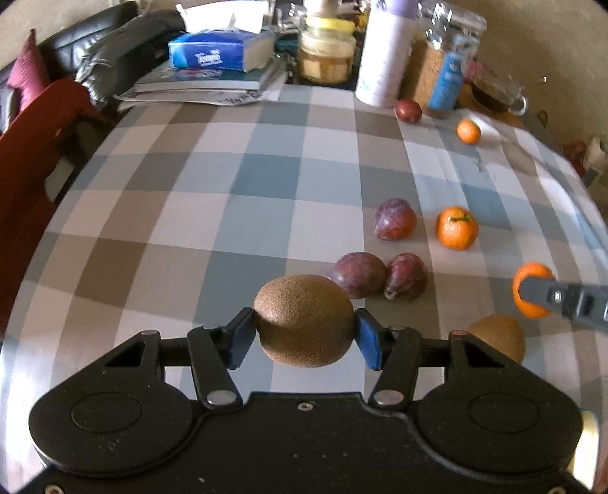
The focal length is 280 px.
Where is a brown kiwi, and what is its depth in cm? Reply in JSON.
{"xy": [304, 321], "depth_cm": 12.3}
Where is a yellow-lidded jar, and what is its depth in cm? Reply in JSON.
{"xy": [327, 51], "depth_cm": 36.0}
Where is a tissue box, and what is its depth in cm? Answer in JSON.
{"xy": [220, 49], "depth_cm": 35.6}
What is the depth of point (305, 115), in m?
0.350
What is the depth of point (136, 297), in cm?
19.9
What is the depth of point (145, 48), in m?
0.507
